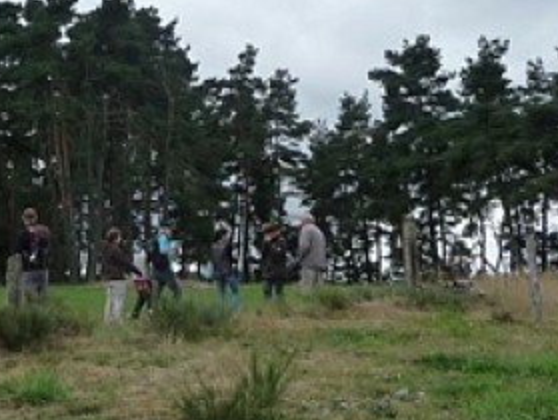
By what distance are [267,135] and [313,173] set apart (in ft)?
14.4

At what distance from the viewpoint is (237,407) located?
7.23 meters

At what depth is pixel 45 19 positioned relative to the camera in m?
50.2

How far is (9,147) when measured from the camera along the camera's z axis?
5538 centimetres

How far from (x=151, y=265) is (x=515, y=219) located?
47.9m

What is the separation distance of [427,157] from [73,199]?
66.9ft

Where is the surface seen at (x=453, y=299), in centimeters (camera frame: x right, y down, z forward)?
(268, 137, 1691)

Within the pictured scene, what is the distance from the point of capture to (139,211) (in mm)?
61347

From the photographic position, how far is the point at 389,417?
794 cm

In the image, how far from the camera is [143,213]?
60016 millimetres

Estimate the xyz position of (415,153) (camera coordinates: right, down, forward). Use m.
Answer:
(7.75, -3.33, 61.58)

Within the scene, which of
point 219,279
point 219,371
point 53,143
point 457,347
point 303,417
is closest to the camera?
point 303,417

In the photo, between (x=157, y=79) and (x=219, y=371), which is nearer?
(x=219, y=371)

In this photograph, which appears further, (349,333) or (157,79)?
(157,79)

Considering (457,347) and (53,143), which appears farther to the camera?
(53,143)

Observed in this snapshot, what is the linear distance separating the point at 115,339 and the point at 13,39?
40802mm

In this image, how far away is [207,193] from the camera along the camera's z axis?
59.2m

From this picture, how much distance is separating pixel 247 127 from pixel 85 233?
14.1 metres

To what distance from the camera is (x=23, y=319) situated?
37.9 ft

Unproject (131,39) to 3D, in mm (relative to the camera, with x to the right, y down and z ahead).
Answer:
(-7889, -9140, 55093)

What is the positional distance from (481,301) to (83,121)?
38.3 m

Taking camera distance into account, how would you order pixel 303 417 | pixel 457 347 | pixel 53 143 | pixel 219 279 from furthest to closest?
pixel 53 143
pixel 219 279
pixel 457 347
pixel 303 417

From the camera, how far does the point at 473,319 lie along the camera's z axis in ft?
49.9
